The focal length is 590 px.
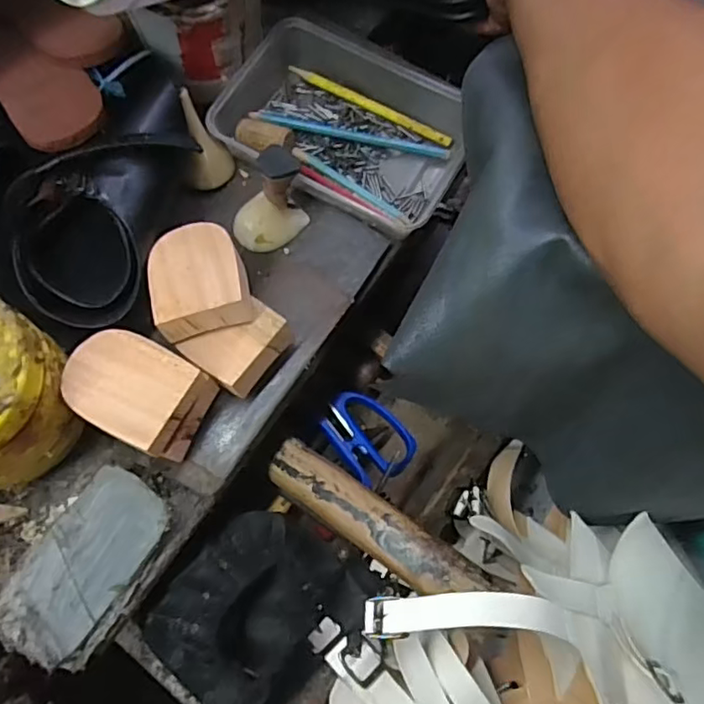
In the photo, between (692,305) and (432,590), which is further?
(432,590)

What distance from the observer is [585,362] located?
0.340 metres

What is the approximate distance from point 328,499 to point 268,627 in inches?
3.45

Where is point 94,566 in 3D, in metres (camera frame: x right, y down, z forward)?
(-0.146, 0.122, 0.334)

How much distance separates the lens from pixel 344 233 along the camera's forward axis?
420 mm

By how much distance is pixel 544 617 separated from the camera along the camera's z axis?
35.1 centimetres

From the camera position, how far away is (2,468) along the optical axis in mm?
317

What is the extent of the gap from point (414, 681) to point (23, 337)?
1.018ft

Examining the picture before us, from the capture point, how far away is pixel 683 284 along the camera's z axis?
20.1cm

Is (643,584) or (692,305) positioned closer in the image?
(692,305)

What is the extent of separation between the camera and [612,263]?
0.239m

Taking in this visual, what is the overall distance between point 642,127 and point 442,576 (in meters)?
0.261

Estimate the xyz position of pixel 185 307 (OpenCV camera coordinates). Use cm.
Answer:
(-9.7, -2.6, 34.3)

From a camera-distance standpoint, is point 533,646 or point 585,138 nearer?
point 585,138

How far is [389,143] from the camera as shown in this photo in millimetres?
441

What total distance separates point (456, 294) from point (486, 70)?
0.535 feet

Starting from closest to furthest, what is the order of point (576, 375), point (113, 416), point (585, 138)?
point (585, 138)
point (113, 416)
point (576, 375)

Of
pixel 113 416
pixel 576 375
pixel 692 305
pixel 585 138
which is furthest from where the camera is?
pixel 576 375

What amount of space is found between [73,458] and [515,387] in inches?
11.05

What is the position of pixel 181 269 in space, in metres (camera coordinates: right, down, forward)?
(-0.103, -0.050, 0.357)

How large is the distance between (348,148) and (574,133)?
21.0 cm

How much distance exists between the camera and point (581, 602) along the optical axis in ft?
1.242

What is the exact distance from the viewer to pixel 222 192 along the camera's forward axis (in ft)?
1.445
